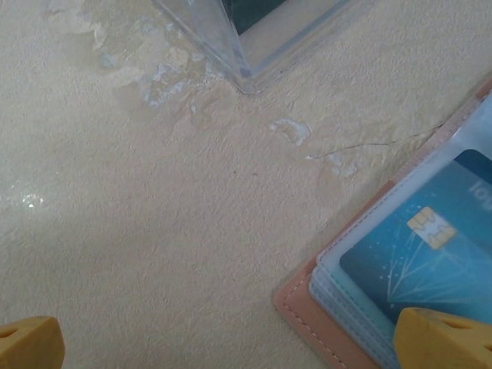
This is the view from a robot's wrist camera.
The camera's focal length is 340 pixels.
<question>remaining gripper advance to the blue credit card? [inches] Digits only.</question>
<answer>0.5</answer>
<question>What left-right and up-down translation of the end effector aligns it with the blue credit card, leaving depth alone? [inches]</question>
<answer>2.4 right and 0.6 up</answer>
